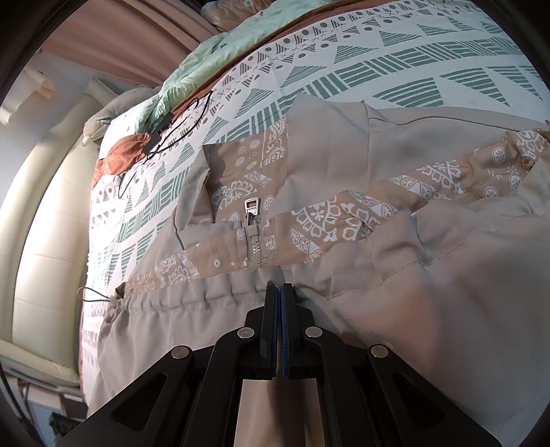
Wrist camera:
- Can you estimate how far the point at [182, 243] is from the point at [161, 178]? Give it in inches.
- roughly 9.8 inches
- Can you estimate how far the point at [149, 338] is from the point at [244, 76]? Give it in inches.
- roughly 17.4 inches
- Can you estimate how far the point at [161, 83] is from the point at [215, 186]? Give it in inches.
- roughly 56.4 inches
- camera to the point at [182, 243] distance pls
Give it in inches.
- roughly 6.9 inches
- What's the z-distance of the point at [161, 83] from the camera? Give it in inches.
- roughly 38.1 inches
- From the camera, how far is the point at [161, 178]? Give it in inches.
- roughly 13.8 inches
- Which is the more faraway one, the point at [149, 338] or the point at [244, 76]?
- the point at [244, 76]
